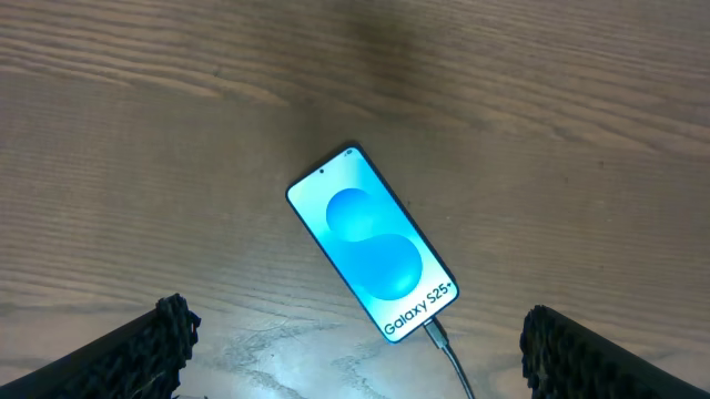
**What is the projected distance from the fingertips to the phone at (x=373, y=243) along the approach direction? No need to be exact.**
Roughly 0.18m ahead of the tips.

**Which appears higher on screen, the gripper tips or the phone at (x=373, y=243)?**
In the frame, the phone at (x=373, y=243) appears higher than the gripper tips.

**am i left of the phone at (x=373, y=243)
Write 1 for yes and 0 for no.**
1

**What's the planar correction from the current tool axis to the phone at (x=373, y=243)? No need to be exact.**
Shift 0.01m to the right and 0.09m down.

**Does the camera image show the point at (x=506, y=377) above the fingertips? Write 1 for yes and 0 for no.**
0.

